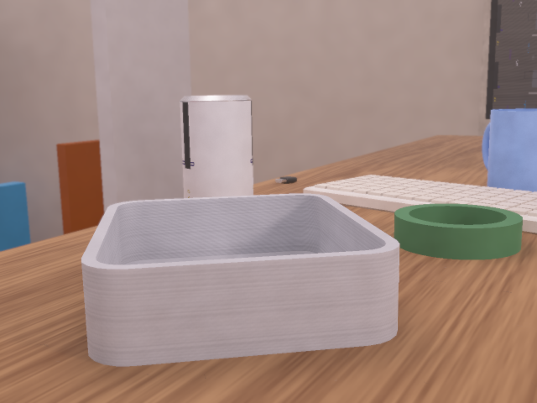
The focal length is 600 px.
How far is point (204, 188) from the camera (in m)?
0.539
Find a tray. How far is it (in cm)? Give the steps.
Location: (239, 289)
Edges: (83, 287), (398, 263)
Apparent size = sqrt((398 - 83)**2 + (287 - 263)**2) = 316 px
Real size ~ 15.4 cm
Depth = focal length * real size / apparent size = 600 * 15.4 / 316 = 29.2 cm
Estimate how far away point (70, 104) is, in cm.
377.2
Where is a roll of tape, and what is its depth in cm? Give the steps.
Location: (458, 236)
Edges: (394, 227), (521, 235)
Apparent size = sqrt((521 - 394)**2 + (235 - 227)**2) = 127 px
Real size ~ 9.5 cm
Depth = focal length * real size / apparent size = 600 * 9.5 / 127 = 44.9 cm
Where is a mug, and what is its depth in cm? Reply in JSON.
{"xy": [511, 149], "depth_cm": 65.4}
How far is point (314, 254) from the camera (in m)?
0.290
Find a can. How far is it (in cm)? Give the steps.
Location: (216, 145)
Edges: (182, 147), (251, 145)
Apparent size = sqrt((251 - 182)**2 + (147 - 145)**2) = 69 px
Real size ~ 6.3 cm
Depth = focal length * real size / apparent size = 600 * 6.3 / 69 = 54.8 cm
